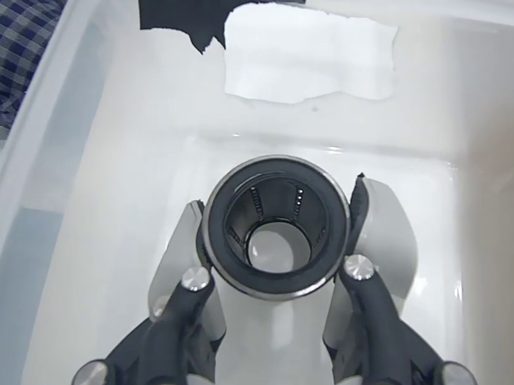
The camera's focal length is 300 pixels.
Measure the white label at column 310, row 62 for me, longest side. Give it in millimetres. 69
